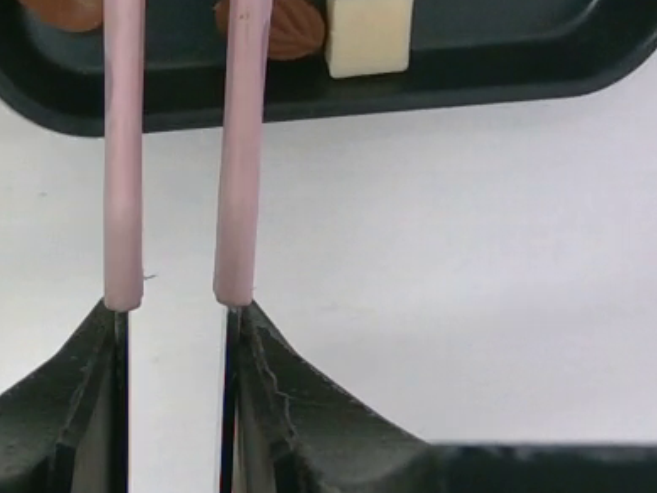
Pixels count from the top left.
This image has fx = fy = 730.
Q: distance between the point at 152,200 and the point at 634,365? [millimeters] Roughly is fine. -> 254mm
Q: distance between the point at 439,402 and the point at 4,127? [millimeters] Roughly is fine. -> 232mm
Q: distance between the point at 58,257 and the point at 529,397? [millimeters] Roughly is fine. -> 235mm
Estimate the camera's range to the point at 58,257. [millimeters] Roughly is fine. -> 260mm
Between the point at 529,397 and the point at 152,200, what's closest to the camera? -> The point at 152,200
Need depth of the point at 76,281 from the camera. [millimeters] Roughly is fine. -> 266mm
